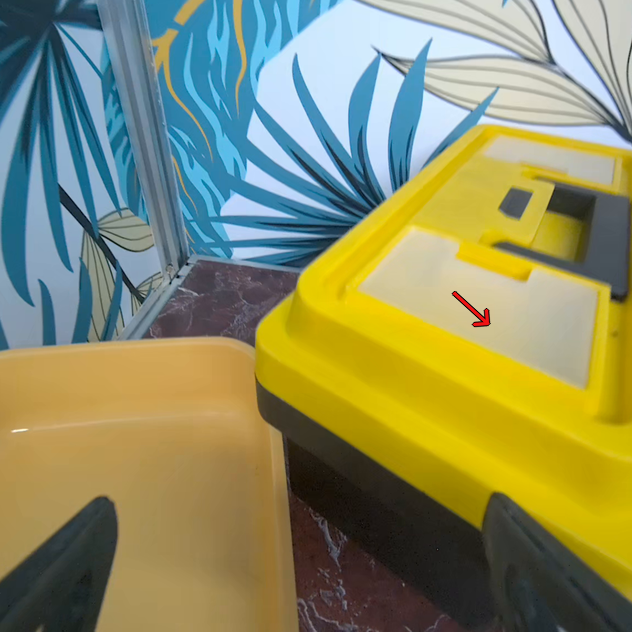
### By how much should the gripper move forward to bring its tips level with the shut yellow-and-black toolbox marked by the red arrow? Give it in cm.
about 7.5 centimeters

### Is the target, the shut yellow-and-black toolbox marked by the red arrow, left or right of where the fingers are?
right

